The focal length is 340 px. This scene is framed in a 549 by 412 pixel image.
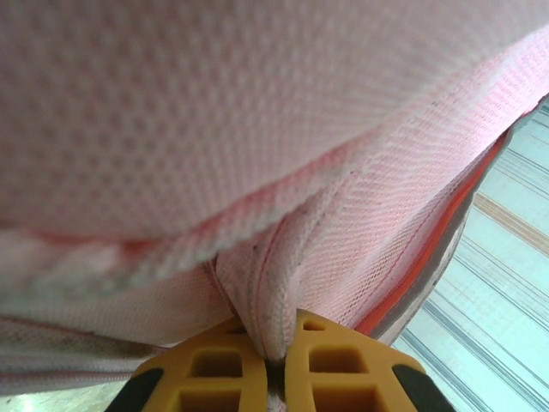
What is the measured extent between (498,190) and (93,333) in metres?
0.754

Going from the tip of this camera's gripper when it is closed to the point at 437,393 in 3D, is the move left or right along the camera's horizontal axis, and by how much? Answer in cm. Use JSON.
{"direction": "right", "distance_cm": 2.5}

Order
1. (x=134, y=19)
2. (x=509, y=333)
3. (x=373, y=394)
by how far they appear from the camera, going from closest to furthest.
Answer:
(x=134, y=19) → (x=373, y=394) → (x=509, y=333)

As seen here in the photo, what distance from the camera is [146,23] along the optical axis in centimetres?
3.8

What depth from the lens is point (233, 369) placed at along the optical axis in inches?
2.81

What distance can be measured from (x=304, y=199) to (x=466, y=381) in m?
0.710

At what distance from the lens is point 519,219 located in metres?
0.624

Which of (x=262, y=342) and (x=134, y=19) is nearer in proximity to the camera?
(x=134, y=19)

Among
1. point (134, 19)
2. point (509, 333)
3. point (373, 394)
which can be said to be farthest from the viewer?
point (509, 333)

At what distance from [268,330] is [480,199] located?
2.371 ft

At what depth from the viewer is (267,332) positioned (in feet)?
0.228

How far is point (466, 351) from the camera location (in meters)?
0.608

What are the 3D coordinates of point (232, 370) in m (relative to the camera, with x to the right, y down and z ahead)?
(-0.008, 0.035, 0.071)

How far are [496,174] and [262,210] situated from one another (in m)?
0.751

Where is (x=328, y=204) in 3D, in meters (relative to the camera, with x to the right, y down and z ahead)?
(0.011, 0.000, 0.065)

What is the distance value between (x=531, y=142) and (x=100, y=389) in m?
0.790

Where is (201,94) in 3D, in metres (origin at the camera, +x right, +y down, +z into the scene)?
(-0.009, -0.015, 0.044)

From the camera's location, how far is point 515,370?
1.876 feet

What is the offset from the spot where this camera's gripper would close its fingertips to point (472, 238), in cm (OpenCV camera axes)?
(38.8, 2.8, 55.6)

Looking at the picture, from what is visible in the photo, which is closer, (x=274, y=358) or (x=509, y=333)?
(x=274, y=358)

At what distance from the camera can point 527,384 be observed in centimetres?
56.1

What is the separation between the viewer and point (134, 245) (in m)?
0.054

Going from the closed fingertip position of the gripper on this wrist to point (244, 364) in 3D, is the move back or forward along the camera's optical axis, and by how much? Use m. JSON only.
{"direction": "back", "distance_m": 0.027}

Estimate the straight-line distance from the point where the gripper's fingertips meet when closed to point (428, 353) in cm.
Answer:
66.3

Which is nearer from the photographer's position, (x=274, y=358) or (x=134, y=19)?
(x=134, y=19)

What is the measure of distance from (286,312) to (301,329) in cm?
1.3

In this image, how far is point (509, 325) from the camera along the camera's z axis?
1.936ft
